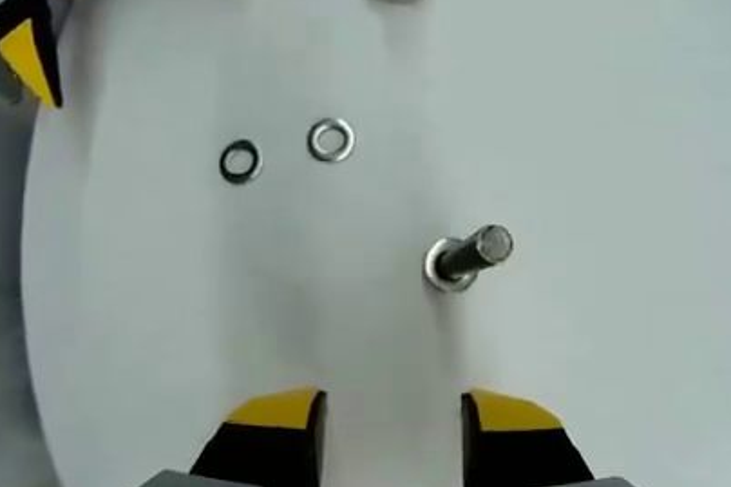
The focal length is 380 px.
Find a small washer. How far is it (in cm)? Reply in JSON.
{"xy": [330, 124], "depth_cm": 15.1}
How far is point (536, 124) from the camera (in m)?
0.152
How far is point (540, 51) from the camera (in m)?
0.159
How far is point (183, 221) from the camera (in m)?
0.144
